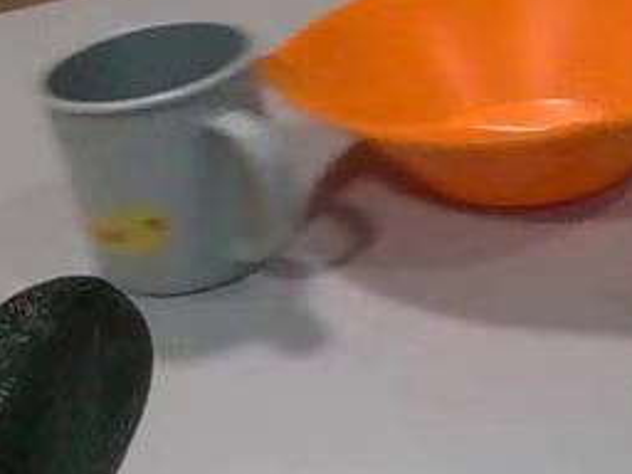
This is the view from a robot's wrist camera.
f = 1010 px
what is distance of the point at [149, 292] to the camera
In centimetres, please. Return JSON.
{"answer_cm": 36.6}
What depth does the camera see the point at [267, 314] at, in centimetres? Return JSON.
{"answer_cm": 35.0}
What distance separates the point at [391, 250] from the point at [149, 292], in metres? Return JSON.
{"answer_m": 0.089}
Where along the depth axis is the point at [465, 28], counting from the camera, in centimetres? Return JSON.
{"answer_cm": 44.7}
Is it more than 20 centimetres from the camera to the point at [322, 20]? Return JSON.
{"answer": true}
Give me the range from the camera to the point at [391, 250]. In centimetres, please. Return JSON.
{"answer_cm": 37.3}
